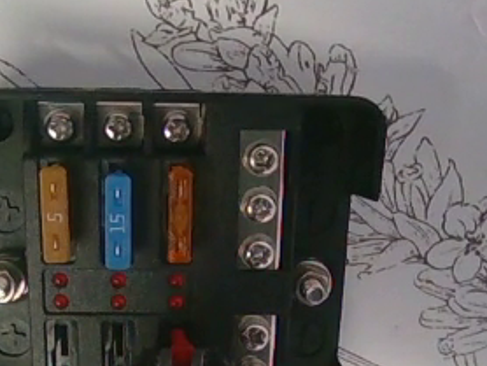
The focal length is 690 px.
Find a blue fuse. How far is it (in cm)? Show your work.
Pixel: (118, 183)
Edge pixels: (117, 170), (117, 268)
Apparent size = 268 − 170 = 98 px
True size ≈ 2.0 cm
Distance = focal length × true size / apparent size = 690 × 2.0 / 98 = 14.1 cm
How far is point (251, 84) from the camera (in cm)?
16.3
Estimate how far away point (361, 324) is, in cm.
18.1
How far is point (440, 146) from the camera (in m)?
0.169
